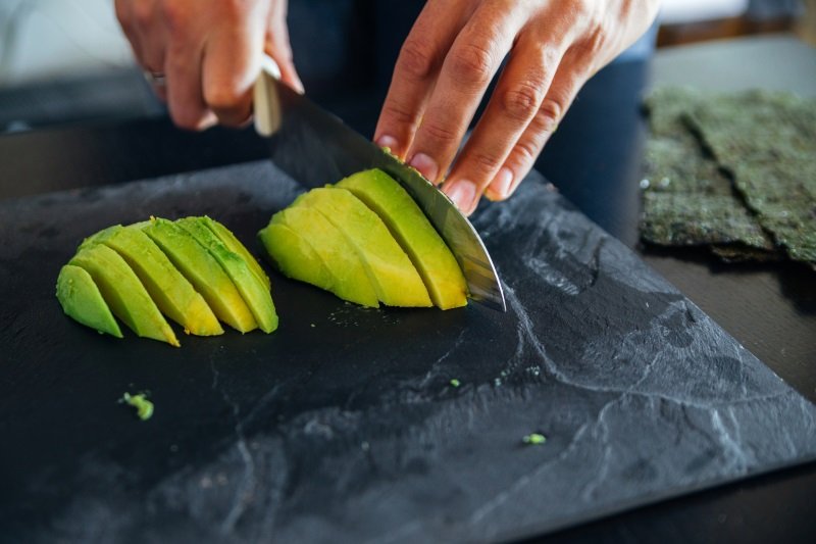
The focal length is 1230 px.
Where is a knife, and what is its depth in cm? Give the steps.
Location: (351, 154)
Endpoints: (255, 91), (506, 305)
Apparent size = sqrt((506 - 255)^2 + (305 - 91)^2) = 330 px
True size ≈ 15.4 cm
Distance from the camera = focal length * true size / apparent size = 1230 * 15.4 / 330 = 57.4 cm
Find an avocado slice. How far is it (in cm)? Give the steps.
Location: (412, 235)
Endpoints: (363, 171), (466, 304)
Apparent size = sqrt((466 - 363)^2 + (304 - 171)^2) = 168 px
True size ≈ 7.0 cm
Distance from the camera = focal length * true size / apparent size = 1230 * 7.0 / 168 = 51.2 cm
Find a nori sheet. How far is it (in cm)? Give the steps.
Location: (691, 187)
Endpoints: (648, 97), (727, 258)
Apparent size = sqrt((727 - 648)^2 + (258 - 97)^2) = 179 px
True size ≈ 8.9 cm
Distance from the camera = focal length * true size / apparent size = 1230 * 8.9 / 179 = 61.2 cm
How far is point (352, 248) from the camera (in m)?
0.519
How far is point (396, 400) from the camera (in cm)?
47.1
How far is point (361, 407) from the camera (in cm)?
46.8
